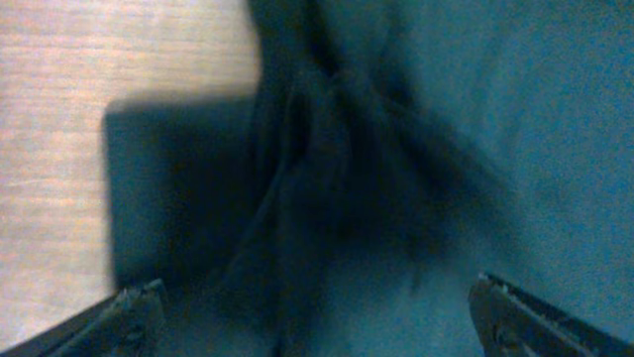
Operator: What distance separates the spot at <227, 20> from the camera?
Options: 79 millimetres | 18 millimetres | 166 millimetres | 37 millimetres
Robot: 166 millimetres
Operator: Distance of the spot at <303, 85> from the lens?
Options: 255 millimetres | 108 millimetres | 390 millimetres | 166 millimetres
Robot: 166 millimetres
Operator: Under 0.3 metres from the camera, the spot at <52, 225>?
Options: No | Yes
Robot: Yes
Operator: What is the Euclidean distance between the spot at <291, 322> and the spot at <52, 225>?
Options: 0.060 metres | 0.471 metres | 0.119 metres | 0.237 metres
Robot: 0.119 metres
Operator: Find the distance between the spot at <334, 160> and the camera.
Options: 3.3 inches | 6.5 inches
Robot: 6.5 inches
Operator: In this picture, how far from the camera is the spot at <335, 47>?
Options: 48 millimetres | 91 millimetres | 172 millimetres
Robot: 172 millimetres
